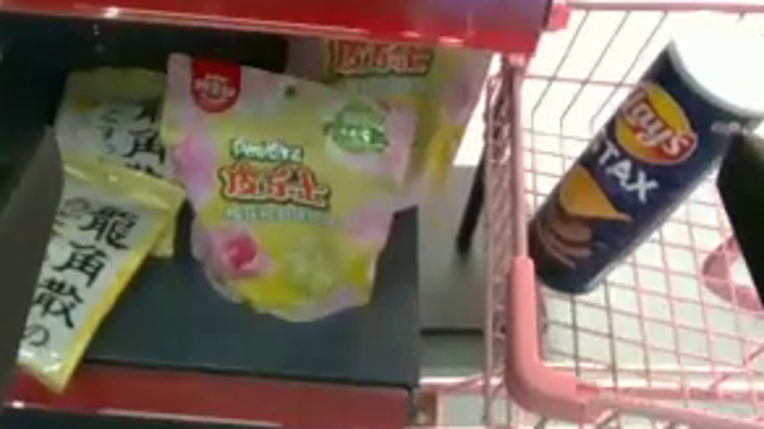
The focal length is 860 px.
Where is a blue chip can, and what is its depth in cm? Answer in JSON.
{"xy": [718, 85], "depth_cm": 43.5}
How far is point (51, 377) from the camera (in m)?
0.620
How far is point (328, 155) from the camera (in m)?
0.566
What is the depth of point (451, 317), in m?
1.235
